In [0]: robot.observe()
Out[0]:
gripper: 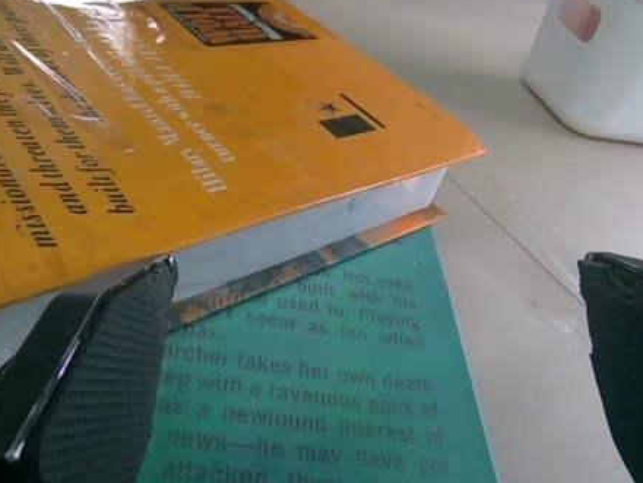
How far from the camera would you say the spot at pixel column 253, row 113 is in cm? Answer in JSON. {"estimate_cm": 17.8}
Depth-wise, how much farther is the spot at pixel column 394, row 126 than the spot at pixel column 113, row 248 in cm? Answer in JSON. {"estimate_cm": 7.9}
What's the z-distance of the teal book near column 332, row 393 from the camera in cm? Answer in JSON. {"estimate_cm": 14.0}
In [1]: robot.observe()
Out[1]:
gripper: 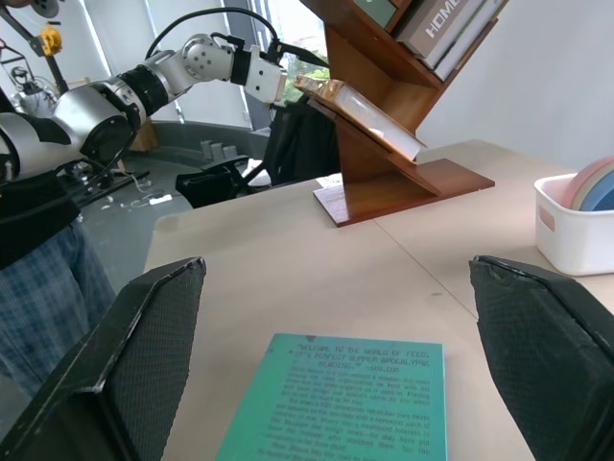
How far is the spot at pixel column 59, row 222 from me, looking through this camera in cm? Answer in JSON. {"estimate_cm": 73.1}
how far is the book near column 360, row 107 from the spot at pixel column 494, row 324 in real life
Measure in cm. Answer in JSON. {"estimate_cm": 48.2}
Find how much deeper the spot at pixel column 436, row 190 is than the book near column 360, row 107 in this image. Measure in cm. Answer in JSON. {"estimate_cm": 7.9}
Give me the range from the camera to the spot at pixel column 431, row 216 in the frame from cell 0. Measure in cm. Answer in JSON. {"estimate_cm": 21.0}
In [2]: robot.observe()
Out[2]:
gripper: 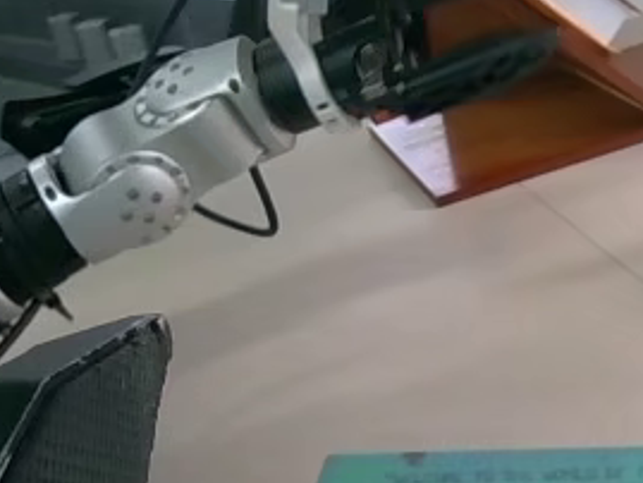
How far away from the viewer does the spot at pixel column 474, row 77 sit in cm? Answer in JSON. {"estimate_cm": 42.6}
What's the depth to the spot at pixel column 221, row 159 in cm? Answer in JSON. {"estimate_cm": 42.6}
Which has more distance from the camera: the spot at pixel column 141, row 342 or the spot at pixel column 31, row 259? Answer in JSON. {"estimate": "spot at pixel column 31, row 259"}
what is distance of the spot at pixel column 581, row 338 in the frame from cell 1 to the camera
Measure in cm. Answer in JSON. {"estimate_cm": 6.2}
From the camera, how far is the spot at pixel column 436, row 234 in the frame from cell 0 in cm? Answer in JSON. {"estimate_cm": 20.8}
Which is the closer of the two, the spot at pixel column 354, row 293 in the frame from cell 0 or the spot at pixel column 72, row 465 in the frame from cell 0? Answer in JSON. {"estimate": "spot at pixel column 72, row 465 in the frame from cell 0"}
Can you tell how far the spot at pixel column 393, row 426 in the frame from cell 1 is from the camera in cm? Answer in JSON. {"estimate_cm": 25.5}
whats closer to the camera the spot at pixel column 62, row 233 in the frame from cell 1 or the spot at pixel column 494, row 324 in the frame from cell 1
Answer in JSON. {"estimate": "spot at pixel column 494, row 324 in the frame from cell 1"}
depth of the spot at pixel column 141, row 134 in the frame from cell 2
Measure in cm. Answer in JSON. {"estimate_cm": 41.6}
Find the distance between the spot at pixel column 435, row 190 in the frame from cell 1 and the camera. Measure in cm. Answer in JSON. {"estimate_cm": 60.7}
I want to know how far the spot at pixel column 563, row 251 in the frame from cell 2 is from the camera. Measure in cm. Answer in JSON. {"estimate_cm": 52.8}
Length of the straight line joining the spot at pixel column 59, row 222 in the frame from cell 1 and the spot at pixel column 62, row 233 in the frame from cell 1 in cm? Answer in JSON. {"estimate_cm": 6.9}
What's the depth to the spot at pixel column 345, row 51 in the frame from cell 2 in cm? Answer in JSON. {"estimate_cm": 41.2}
